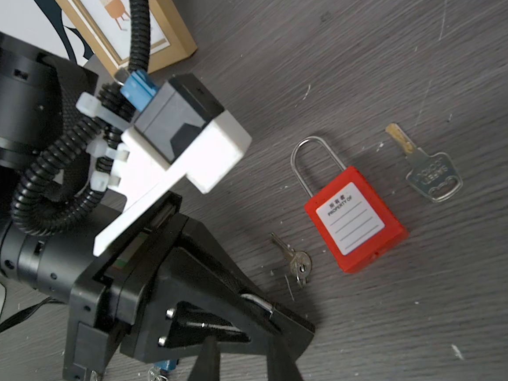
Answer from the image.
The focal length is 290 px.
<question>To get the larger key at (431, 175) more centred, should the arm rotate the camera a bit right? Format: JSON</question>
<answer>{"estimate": "yes"}</answer>
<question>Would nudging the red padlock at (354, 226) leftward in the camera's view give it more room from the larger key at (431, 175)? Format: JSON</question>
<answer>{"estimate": "yes"}</answer>
